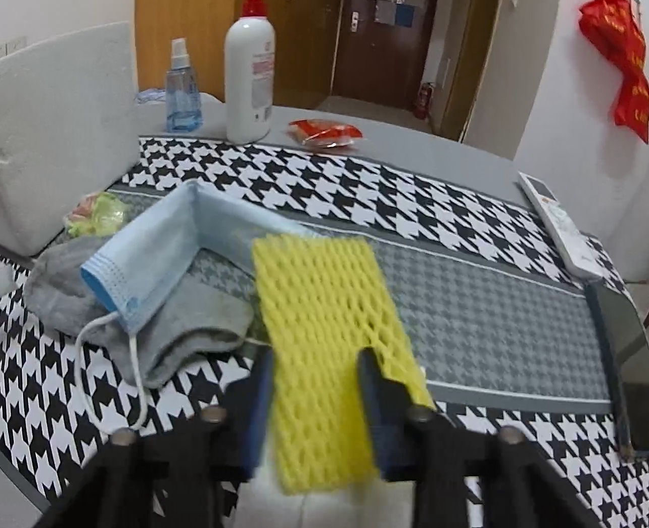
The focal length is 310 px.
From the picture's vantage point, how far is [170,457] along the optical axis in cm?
5.8

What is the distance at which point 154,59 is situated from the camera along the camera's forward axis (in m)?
1.142

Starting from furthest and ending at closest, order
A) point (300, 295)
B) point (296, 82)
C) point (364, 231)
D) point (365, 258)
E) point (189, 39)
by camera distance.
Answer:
point (296, 82)
point (189, 39)
point (364, 231)
point (365, 258)
point (300, 295)

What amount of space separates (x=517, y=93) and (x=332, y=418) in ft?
4.896

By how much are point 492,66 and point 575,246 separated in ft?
5.570

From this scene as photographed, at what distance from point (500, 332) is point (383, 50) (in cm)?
375.4

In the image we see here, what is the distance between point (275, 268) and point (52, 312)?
12.9 cm

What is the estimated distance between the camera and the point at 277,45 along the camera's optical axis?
151.9 cm

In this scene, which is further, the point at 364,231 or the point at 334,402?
the point at 364,231

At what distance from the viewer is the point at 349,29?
2807 millimetres

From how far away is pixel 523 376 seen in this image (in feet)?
0.485

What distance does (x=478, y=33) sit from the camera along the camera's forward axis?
1.731 m

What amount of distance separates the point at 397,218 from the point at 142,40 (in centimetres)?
168.6

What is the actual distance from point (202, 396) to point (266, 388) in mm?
54

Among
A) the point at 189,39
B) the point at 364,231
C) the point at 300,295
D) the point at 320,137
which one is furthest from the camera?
the point at 189,39

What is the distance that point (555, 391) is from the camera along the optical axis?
0.140 metres

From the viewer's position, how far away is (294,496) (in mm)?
92

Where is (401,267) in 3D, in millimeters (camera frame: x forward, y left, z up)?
(202, -51, -2)

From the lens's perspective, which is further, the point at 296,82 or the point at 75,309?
the point at 296,82

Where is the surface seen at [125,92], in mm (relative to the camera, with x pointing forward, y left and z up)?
(220, 190, 169)

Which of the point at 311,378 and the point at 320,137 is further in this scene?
the point at 320,137

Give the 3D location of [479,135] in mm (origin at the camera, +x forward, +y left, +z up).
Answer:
(1486, -879, 726)

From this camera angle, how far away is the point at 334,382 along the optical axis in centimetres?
11.3
